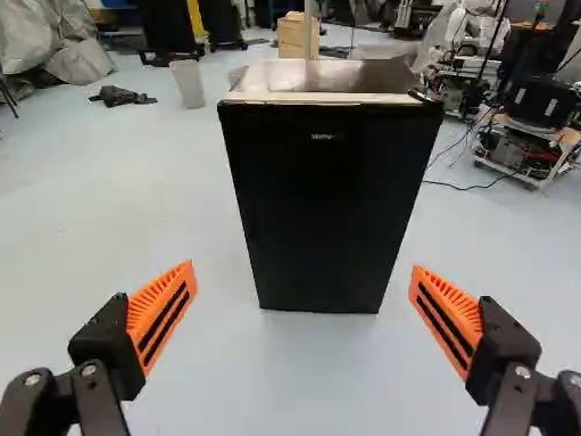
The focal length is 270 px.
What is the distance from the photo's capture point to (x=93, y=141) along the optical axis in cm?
223.6

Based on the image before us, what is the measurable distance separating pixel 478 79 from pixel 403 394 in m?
2.342

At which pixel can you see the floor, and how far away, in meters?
[79,232], 1.443 meters

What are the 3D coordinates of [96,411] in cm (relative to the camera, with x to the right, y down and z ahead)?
(-6.4, 6.4, 9.4)

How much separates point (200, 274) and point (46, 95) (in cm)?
364.5

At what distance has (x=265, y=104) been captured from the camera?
1.825 ft

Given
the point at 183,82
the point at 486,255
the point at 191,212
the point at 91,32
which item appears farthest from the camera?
the point at 91,32

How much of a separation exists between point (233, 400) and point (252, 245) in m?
0.476

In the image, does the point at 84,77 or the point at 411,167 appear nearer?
the point at 411,167

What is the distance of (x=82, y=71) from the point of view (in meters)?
3.565

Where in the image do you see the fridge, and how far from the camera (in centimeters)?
[329,204], 69.1 centimeters

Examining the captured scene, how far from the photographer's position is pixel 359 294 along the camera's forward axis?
3.077ft

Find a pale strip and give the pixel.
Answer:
(329,99)

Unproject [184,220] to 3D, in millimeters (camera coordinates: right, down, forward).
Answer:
(-561, 11, 1486)

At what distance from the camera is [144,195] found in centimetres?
167.2

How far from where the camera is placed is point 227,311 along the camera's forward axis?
3.529ft

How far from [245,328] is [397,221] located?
0.675 meters

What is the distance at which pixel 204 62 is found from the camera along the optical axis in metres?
4.112

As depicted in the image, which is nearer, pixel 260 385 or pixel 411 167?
pixel 411 167

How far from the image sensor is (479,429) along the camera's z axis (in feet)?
2.470
